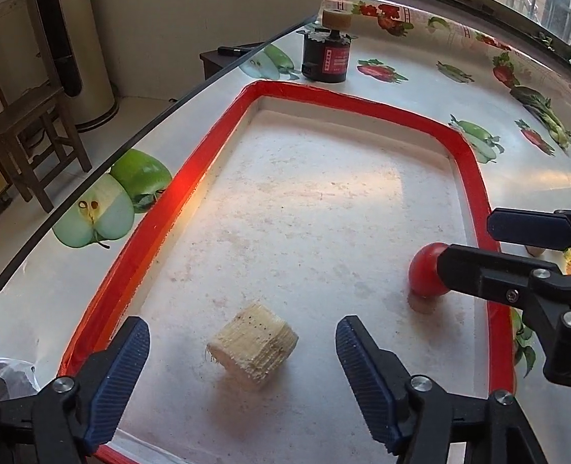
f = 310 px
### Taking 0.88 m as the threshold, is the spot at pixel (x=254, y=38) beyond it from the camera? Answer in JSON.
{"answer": true}

